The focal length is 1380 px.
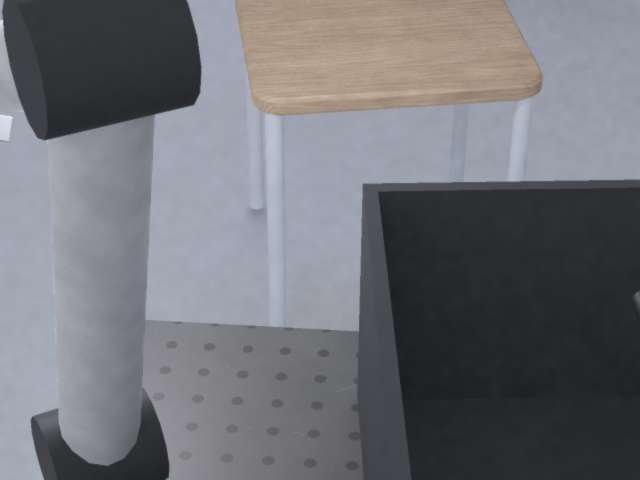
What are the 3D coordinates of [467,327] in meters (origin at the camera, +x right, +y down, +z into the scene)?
(0.122, 0.072, 1.140)

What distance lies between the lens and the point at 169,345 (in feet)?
4.091

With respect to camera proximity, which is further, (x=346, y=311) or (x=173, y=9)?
(x=346, y=311)

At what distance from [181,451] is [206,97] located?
1.844m

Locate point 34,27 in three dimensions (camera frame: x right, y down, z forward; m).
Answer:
(-0.135, -0.100, 0.650)

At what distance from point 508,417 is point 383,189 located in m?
0.245

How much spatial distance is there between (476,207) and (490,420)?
0.668 ft

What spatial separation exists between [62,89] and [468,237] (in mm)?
497

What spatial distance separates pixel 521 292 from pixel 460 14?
1.179 m

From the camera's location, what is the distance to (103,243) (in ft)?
2.526

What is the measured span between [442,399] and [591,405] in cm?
12.7

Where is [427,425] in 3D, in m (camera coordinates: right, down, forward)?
(0.090, 0.156, 1.160)

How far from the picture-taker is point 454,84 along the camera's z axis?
204.1cm

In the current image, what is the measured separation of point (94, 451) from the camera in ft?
3.098

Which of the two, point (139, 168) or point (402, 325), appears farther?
point (402, 325)

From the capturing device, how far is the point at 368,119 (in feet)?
9.337

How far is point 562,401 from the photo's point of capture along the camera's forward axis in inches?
46.63

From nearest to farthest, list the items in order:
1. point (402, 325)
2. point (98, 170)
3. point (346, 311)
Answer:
point (98, 170) < point (402, 325) < point (346, 311)

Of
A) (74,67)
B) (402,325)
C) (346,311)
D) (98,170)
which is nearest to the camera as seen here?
(74,67)

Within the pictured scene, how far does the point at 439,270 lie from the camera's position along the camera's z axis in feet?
3.621

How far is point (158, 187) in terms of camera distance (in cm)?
264.1

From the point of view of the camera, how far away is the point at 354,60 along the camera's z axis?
209.9 centimetres

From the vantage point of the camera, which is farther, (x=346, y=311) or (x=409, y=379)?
(x=346, y=311)
